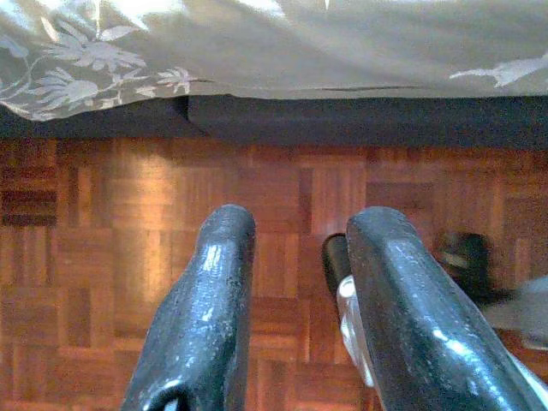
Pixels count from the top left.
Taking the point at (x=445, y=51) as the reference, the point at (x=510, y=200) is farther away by 13.2 inches.
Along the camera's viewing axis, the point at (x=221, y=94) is 18.3 inches out.
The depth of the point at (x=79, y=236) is 29.8 inches.
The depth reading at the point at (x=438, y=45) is 12.9 inches.
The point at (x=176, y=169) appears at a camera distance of 28.8 inches.
